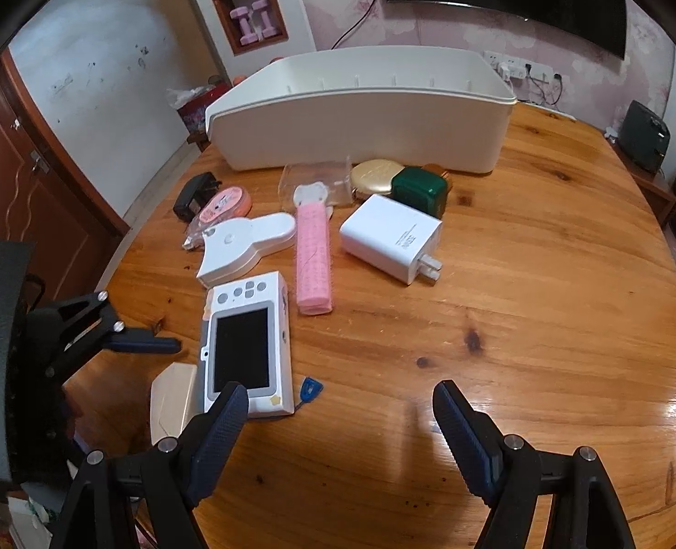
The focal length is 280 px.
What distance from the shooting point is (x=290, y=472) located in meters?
0.126

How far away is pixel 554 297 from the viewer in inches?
6.08

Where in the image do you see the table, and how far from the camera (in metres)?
(545, 306), 0.153 metres

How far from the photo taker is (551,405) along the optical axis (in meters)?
0.117

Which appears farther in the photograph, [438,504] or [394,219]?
[394,219]

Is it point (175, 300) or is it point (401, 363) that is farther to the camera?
point (175, 300)

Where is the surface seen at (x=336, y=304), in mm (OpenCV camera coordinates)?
(-1, 19, 182)

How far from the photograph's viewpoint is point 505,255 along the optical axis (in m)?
0.180

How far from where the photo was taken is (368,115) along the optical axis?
0.210 metres

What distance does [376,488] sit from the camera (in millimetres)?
114

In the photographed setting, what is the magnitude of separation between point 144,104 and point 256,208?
7.265 ft

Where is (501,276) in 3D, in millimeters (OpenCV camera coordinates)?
(112, -1, 172)

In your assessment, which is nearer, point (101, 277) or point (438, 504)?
point (438, 504)

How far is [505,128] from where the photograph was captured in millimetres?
184

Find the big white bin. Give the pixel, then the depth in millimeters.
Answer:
(361, 117), 214 millimeters

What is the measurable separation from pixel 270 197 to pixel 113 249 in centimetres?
192.9

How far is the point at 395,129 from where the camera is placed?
0.709ft

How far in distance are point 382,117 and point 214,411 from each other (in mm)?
232

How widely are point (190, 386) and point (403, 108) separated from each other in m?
0.247
